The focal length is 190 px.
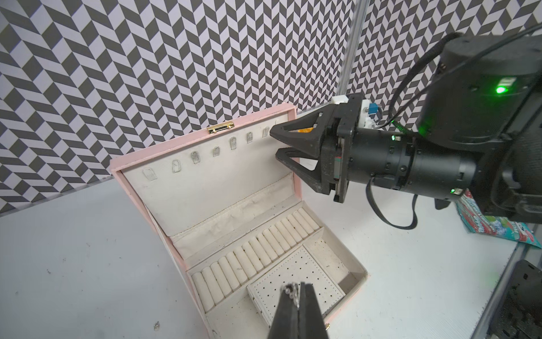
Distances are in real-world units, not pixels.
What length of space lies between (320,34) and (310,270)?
66.8cm

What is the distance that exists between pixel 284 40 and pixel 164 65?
334mm

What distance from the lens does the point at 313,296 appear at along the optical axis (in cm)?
7.1

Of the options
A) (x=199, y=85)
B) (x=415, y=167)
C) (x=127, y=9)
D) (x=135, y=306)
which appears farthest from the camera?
(x=199, y=85)

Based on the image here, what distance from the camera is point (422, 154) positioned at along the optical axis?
0.556ft

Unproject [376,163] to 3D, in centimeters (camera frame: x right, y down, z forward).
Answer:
(10.4, -0.6, 18.2)

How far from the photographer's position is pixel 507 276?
1.123 ft

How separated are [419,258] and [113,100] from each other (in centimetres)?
73.0

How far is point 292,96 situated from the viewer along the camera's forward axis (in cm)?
72.1

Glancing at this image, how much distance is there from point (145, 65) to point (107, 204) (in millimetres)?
307

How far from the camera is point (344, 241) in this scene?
40.1cm

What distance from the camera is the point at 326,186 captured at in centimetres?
21.8

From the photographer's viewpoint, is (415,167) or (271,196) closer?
(415,167)

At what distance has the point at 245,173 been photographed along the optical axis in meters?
0.316

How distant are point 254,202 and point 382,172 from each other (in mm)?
228

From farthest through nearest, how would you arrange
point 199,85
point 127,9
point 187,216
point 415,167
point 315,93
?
1. point 315,93
2. point 199,85
3. point 127,9
4. point 187,216
5. point 415,167

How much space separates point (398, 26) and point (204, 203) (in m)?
0.752

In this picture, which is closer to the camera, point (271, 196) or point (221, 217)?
point (221, 217)

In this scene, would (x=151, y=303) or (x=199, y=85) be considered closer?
(x=151, y=303)

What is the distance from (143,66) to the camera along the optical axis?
44.9cm

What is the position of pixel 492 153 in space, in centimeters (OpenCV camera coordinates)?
(18.2, -1.3, 14.5)

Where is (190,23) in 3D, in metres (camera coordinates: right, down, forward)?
(-0.172, -0.295, 0.450)

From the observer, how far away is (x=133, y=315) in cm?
31.7
